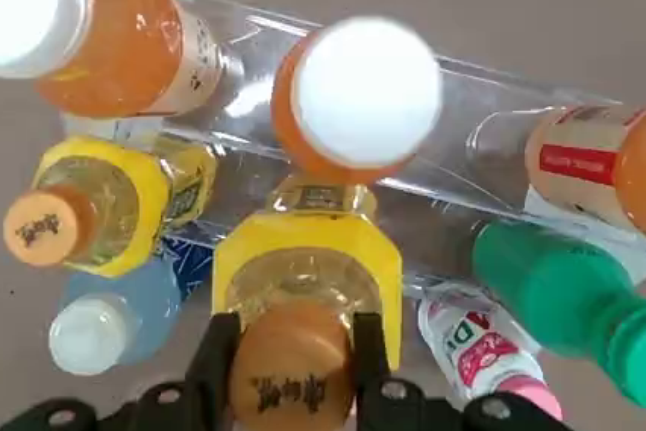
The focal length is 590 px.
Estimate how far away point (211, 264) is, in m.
0.506
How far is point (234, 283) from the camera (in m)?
0.173
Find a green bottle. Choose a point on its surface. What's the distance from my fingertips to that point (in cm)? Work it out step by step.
Where the fingertips would meet: at (300, 337), depth ≈ 15.6 cm
Green bottle: at (564, 289), depth ≈ 31.5 cm
Ahead = object depth - fingertip depth = 31.5 - 15.6 = 15.9 cm
Right of the fingertips ≈ 13.4 cm
Down from the fingertips ≈ 3.0 cm
Straight-line distance = sqrt(ahead^2 + right^2 + down^2) = sqrt(15.9^2 + 13.4^2 + 3.0^2) = 21.0 cm
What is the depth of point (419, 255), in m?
0.470
